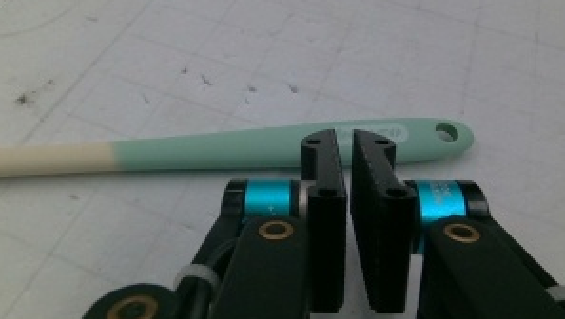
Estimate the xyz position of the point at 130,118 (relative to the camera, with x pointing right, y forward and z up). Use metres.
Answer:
(-0.047, 0.131, 0.013)

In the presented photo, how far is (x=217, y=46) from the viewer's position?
0.487 feet

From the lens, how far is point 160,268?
0.109 metres

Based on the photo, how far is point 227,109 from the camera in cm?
13.4

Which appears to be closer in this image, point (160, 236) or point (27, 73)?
point (160, 236)

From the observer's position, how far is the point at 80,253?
0.361ft

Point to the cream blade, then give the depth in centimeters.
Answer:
(187, 149), 12.1 centimeters

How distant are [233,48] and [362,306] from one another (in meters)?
0.097

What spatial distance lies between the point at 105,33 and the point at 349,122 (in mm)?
98

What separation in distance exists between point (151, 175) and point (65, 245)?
0.093 feet

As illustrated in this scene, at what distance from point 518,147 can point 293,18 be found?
3.67 inches

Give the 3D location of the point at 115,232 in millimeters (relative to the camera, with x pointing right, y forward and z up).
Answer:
(-45, 113, -20)

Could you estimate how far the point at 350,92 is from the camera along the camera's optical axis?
141 mm

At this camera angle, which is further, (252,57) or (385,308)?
(252,57)

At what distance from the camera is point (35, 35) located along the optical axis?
15.0 centimetres

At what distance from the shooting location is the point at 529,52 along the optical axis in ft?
0.509

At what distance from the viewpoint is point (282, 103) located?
137 millimetres

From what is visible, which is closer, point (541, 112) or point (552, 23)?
point (541, 112)
